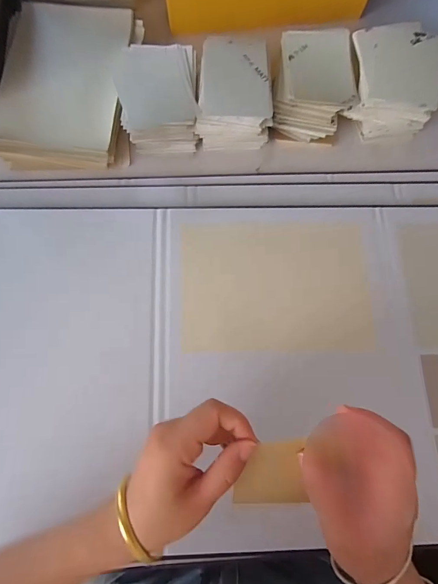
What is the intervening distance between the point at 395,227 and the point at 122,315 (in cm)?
46.9

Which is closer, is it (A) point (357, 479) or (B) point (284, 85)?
(A) point (357, 479)

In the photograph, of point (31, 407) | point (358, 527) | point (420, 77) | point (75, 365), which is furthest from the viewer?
point (75, 365)

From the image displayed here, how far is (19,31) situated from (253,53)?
339 millimetres

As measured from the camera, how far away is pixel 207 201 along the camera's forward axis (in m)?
0.444

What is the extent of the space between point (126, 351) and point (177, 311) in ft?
0.920

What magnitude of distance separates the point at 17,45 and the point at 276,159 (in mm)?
399

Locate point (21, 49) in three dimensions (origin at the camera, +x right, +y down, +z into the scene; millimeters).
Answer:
(-279, -342, 474)

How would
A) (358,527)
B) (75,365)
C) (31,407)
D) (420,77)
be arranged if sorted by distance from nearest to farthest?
(358,527) → (420,77) → (31,407) → (75,365)

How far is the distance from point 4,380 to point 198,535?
0.319 meters

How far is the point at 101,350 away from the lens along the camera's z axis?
0.590m

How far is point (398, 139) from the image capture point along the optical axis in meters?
0.501

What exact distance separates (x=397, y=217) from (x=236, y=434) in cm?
35.3

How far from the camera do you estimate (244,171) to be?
1.542 feet

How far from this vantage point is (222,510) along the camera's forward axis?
34.2cm

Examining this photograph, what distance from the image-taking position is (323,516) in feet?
0.775

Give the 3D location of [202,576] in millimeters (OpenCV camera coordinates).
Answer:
(-19, 323, 365)

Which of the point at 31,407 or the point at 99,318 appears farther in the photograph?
the point at 99,318

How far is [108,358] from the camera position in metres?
0.597

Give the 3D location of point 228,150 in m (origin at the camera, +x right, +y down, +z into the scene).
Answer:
(0.013, -0.200, 0.476)

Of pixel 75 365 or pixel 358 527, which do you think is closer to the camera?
pixel 358 527

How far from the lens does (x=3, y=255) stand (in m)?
0.448

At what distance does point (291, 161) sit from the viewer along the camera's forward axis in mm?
474
